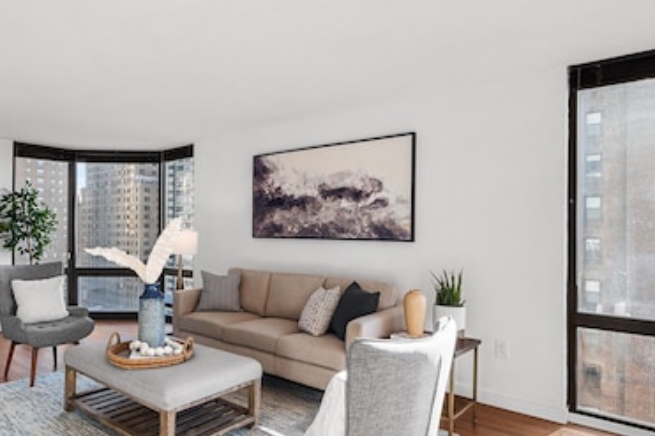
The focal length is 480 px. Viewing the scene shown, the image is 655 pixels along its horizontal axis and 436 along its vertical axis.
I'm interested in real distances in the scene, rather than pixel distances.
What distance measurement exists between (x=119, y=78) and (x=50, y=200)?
349 centimetres

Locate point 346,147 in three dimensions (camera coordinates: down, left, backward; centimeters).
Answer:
(-66, -14, -464)

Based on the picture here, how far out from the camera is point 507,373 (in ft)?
12.5

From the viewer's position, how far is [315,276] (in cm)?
451

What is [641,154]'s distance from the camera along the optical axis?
3532mm

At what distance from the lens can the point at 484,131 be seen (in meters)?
3.94

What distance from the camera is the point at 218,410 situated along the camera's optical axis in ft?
10.4

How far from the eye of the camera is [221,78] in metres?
3.59

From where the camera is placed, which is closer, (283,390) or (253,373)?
(253,373)

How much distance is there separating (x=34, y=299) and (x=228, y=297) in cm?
178

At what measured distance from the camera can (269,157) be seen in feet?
17.0

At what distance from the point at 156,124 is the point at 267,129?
47.6 inches

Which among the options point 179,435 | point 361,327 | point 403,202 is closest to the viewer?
point 179,435

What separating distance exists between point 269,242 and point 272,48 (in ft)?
8.34

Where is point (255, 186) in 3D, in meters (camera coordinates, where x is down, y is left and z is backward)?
(-0.35, 0.83, -5.27)

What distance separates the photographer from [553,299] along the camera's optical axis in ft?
12.0

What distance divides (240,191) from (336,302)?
6.93ft

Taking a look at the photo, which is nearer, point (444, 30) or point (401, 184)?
point (444, 30)

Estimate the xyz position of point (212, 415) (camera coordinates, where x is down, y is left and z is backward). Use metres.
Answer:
(1.32, 0.78, -3.07)

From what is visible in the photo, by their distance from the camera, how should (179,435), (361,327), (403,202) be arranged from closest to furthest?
(179,435) < (361,327) < (403,202)

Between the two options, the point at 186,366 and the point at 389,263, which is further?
the point at 389,263

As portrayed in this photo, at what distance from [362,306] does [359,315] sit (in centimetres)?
8

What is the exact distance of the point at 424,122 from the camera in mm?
4229
